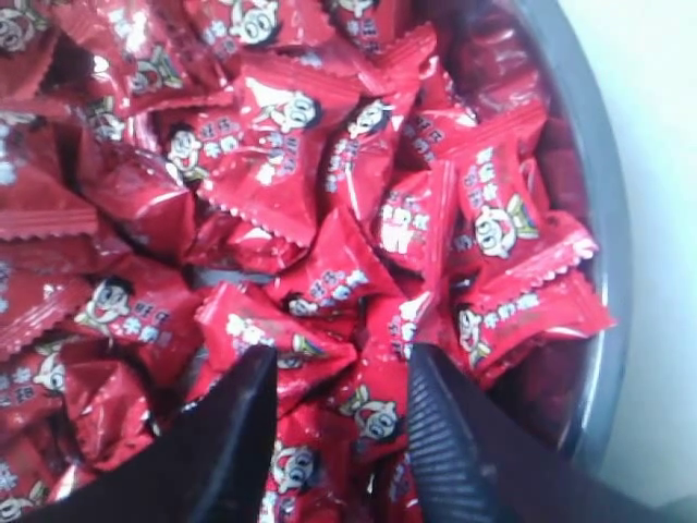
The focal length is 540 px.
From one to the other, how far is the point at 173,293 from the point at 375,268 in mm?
50

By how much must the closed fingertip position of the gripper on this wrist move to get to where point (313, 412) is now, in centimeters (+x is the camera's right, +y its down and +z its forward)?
(-0.8, 1.1, 1.3)

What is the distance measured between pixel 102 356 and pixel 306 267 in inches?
2.03

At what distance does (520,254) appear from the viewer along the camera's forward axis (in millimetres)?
122

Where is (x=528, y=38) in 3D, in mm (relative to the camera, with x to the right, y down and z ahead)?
(41, -45, 122)

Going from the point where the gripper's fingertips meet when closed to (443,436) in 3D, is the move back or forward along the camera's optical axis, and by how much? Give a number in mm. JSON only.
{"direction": "back", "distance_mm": 26}

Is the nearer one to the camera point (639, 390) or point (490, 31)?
point (490, 31)

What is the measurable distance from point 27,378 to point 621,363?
13.5 centimetres

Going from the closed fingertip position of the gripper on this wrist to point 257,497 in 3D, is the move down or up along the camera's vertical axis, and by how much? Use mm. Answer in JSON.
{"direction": "down", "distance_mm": 19}

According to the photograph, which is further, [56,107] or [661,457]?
[661,457]

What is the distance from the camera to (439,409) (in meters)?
0.096

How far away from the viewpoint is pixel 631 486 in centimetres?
15.3

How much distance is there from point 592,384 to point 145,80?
0.404 ft

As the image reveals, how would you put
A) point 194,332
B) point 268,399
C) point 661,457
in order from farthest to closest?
point 661,457 > point 194,332 > point 268,399

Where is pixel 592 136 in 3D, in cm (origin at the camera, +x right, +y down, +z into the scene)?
(5.3, -2.2, 11.7)

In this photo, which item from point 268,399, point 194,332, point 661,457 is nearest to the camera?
point 268,399

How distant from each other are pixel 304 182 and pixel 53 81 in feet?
0.221

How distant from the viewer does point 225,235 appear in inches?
5.16

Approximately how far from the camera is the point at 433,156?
136mm

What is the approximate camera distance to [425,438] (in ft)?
0.353

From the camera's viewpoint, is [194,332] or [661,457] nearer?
[194,332]

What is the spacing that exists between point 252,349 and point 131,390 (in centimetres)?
3.3

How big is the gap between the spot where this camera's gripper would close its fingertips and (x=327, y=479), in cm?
2.8

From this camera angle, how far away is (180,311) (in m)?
0.132

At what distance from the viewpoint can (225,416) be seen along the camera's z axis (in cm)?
8.5

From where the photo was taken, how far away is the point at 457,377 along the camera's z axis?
0.324 ft

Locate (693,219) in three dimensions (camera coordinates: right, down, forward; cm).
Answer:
(10.0, -0.5, 15.6)
